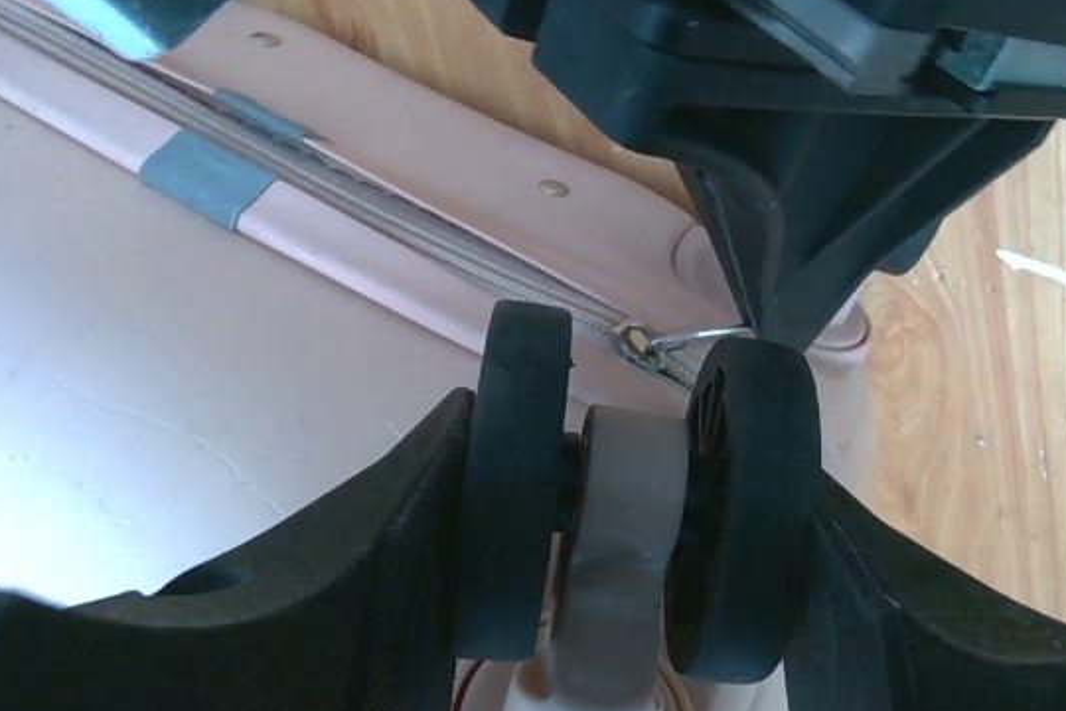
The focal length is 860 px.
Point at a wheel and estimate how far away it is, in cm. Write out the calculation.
Pixel: (737, 581)
Edges: (725, 681), (767, 344)
Size in the image = √((767 − 725)² + (681 − 344)²) = 340 px
True size ≈ 4.7 cm
Distance from the camera = focal length × true size / size in the image = 860 × 4.7 / 340 = 11.9 cm
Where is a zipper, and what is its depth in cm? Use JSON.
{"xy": [172, 101], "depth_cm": 23.0}
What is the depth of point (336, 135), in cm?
25.3
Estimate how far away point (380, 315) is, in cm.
19.4
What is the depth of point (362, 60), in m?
0.323
